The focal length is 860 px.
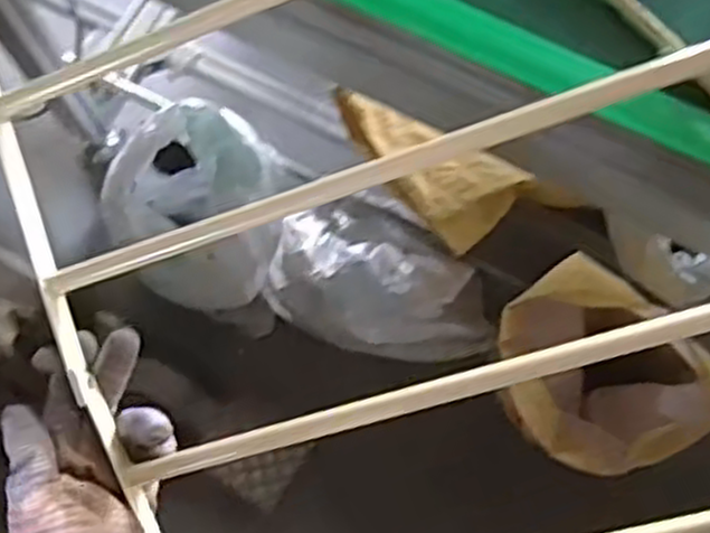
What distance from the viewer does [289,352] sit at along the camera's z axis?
5.052 ft

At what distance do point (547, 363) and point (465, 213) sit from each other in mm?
775

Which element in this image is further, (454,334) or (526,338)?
(454,334)

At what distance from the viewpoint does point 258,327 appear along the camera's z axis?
5.176 feet

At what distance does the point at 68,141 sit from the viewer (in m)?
1.631

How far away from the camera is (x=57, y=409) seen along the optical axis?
525 millimetres

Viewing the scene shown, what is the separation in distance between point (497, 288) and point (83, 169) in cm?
82.1

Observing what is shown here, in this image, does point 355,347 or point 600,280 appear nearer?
point 600,280

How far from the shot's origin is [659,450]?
1.072 m

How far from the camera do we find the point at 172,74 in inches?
65.64

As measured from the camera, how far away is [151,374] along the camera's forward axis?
131.4 cm

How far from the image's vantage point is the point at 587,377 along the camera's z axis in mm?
1308

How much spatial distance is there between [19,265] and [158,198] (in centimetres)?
33.0

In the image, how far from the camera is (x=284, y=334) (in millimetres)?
1594

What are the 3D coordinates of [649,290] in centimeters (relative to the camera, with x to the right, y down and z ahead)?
(49.8, 4.1, 143.8)

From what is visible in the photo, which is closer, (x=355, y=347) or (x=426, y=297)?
(x=426, y=297)

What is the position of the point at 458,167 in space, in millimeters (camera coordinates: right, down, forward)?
(165, -157, 1361)

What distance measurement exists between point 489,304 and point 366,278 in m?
0.376

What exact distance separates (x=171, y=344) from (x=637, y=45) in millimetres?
1040

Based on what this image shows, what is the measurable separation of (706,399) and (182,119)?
896 mm

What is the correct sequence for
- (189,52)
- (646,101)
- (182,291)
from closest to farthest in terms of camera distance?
1. (646,101)
2. (182,291)
3. (189,52)

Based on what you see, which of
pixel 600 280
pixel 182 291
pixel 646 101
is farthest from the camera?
pixel 182 291

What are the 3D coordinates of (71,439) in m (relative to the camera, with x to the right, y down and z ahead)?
(-0.171, 0.104, 0.522)
